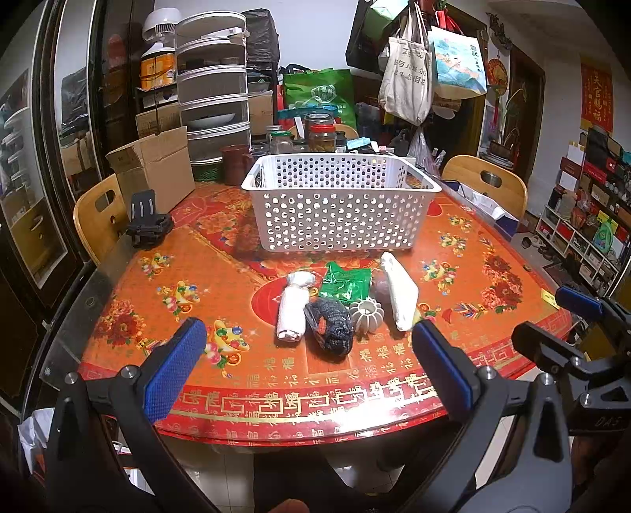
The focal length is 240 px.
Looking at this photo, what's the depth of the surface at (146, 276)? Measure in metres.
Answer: 0.35
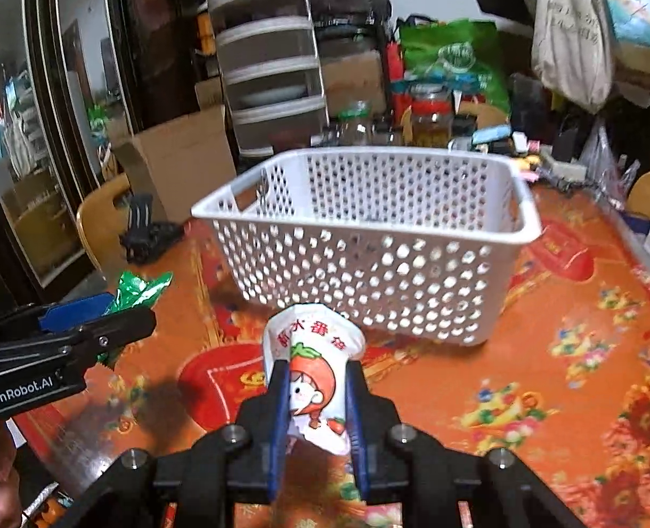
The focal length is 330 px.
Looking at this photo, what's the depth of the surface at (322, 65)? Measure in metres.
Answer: 0.98
